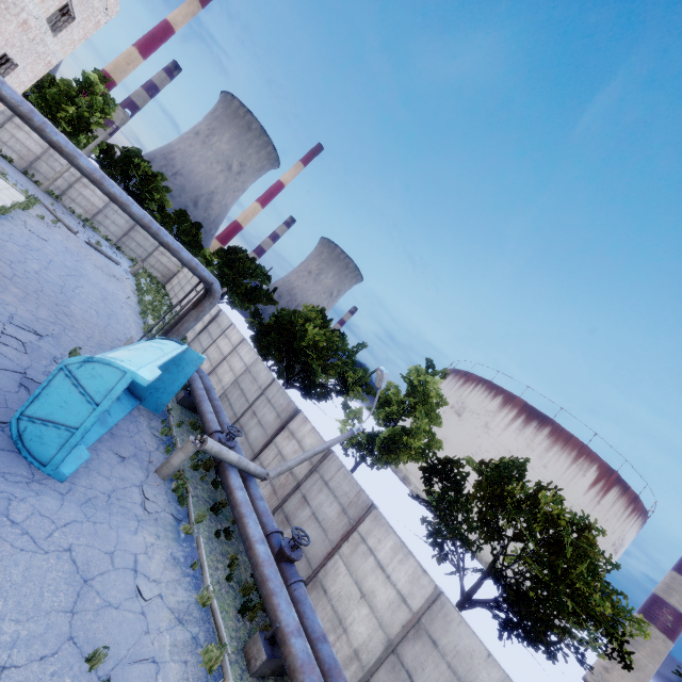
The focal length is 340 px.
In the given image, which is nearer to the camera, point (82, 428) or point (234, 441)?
point (82, 428)

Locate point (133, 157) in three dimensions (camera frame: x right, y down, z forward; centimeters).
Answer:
(-2399, -2128, 3947)

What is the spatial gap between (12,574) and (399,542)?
8.64 meters

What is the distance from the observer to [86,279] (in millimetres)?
20094

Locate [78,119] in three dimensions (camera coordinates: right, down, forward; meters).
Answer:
(-24.33, -20.48, 31.58)

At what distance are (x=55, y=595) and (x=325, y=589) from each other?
7.20 meters

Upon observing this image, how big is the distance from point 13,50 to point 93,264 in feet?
39.7

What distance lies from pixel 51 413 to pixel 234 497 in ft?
17.6

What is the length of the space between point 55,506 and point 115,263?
2815 centimetres

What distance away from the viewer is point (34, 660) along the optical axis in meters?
4.81

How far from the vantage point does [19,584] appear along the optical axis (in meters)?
5.39

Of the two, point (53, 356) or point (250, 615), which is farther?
point (53, 356)

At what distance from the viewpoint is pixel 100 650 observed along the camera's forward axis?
5520 millimetres

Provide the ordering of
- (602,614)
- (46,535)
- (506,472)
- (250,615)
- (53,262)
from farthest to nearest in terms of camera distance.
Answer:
(53,262) → (506,472) → (602,614) → (250,615) → (46,535)

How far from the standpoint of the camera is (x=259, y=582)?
8.38 metres

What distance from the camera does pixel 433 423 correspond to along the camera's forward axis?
19.4 m

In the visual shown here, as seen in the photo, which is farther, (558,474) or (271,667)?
(558,474)

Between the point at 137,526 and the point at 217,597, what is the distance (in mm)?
2589

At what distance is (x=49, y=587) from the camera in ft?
18.6

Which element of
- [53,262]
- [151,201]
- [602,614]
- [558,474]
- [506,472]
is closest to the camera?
[602,614]

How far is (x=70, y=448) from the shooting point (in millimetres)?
7434

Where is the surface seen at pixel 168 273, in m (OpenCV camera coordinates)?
(-19.95, -7.84, 39.53)

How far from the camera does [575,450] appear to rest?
66812mm
